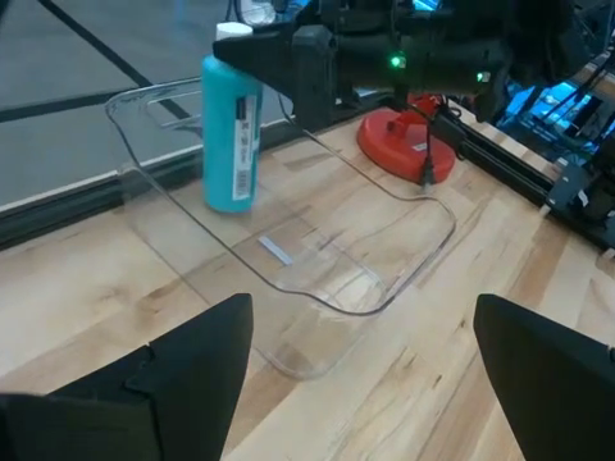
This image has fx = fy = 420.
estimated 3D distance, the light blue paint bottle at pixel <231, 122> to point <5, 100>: 1.91 m.
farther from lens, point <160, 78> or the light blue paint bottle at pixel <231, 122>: Point <160, 78>.
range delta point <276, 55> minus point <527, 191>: -0.33 m.
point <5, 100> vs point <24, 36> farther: Point <24, 36>.
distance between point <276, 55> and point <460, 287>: 0.30 m.
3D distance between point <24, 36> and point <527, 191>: 2.51 m.
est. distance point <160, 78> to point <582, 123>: 2.65 m.
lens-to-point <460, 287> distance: 0.44 m.
